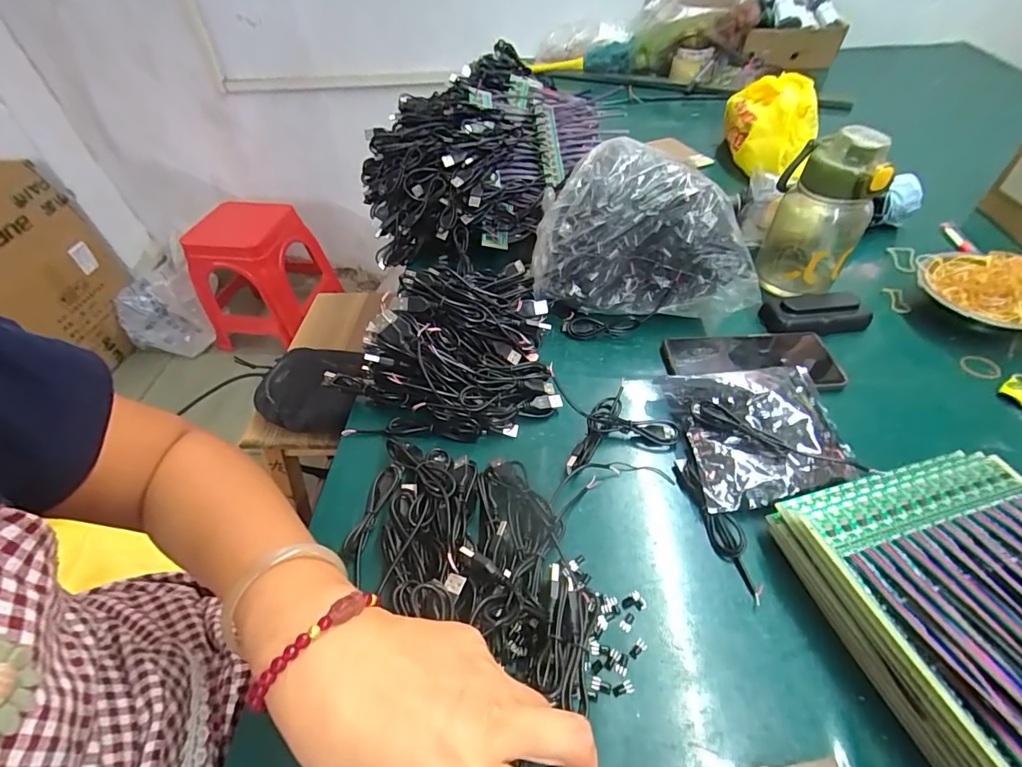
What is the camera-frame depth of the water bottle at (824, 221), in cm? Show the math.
Edges: (865, 125), (773, 295)
Real span across the view ≈ 21.2 cm
Span in pixels = √((865 − 773)² + (295 − 125)²) = 193 px
Focal length ≈ 460 px
Depth = focal length × real span / span in pixels = 460 × 21.2 / 193 = 50.5 cm
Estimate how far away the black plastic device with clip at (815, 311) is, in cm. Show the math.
Edges: (759, 319), (871, 312)
Real span across the view ≈ 12.4 cm
Span in pixels = √((871 − 759)² + (319 − 312)²) = 112 px
Depth = focal length × real span / span in pixels = 460 × 12.4 / 112 = 50.9 cm
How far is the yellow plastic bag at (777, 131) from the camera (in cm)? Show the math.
Edges: (775, 75), (776, 176)
Real span across the view ≈ 16.2 cm
Span in pixels = √((776 − 775)² + (176 − 75)²) = 101 px
Depth = focal length × real span / span in pixels = 460 × 16.2 / 101 = 73.8 cm
